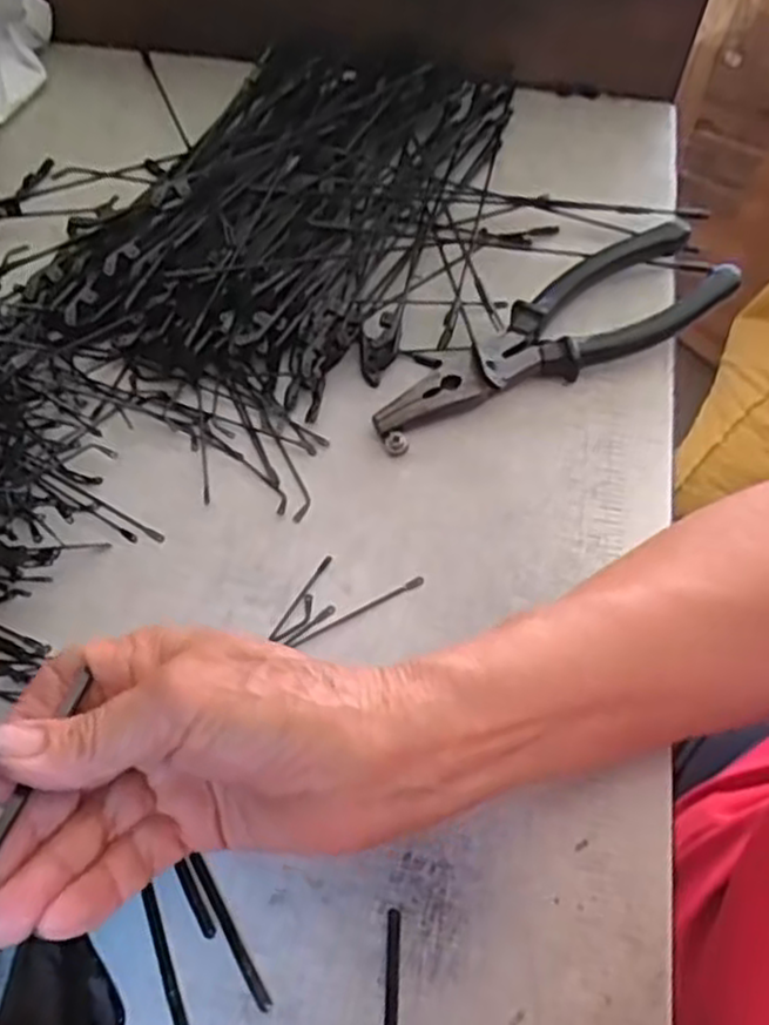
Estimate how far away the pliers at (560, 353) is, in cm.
40.1
